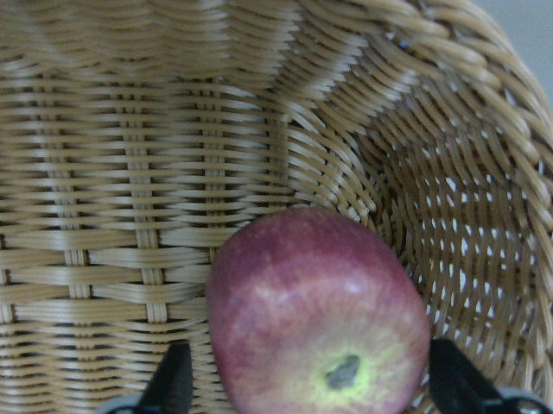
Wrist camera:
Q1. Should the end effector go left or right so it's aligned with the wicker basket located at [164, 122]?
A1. Should be left.

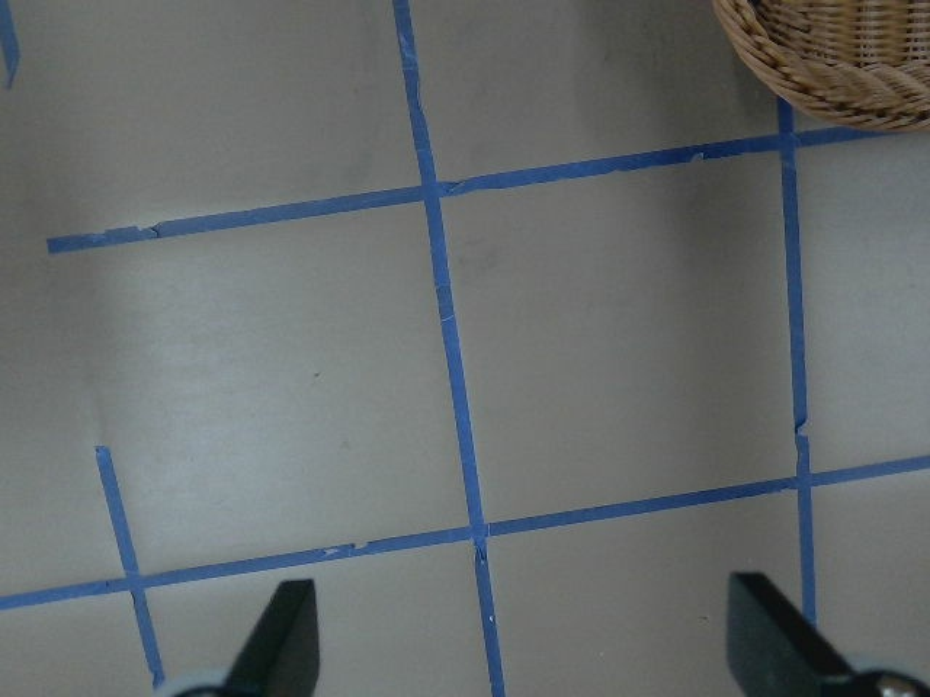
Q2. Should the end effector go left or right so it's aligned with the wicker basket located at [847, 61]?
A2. Should be right.

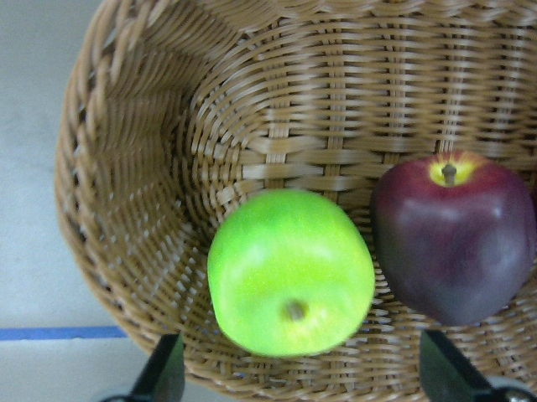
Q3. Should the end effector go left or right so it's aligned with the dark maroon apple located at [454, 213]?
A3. Should be right.

